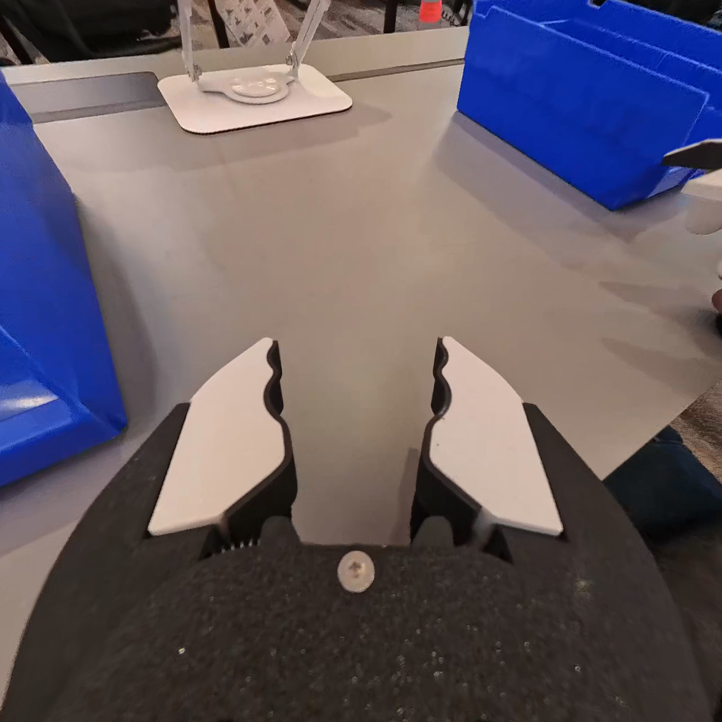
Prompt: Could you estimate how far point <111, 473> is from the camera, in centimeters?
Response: The depth is 16.4 cm.

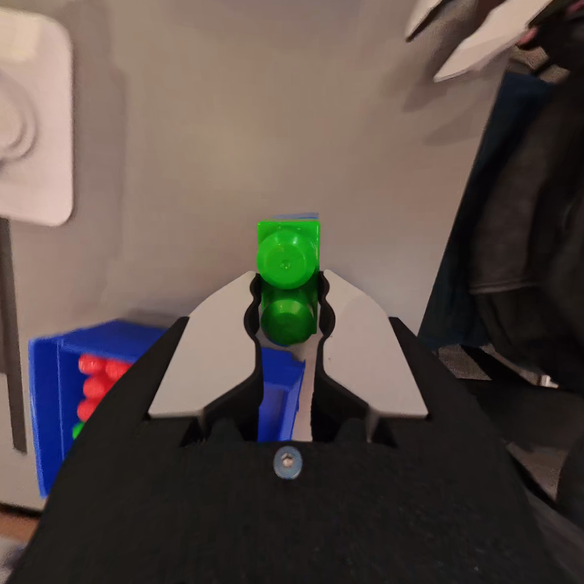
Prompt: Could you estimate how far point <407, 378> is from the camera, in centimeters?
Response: The depth is 7.0 cm.

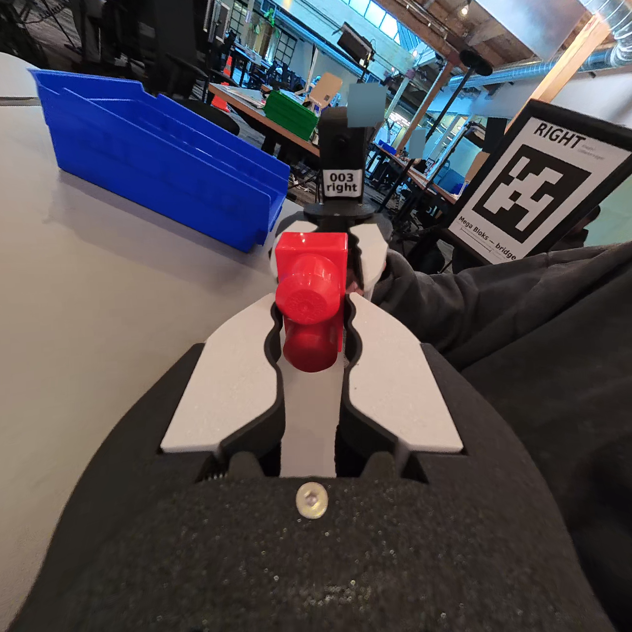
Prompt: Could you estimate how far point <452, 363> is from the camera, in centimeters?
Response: The depth is 42.0 cm.

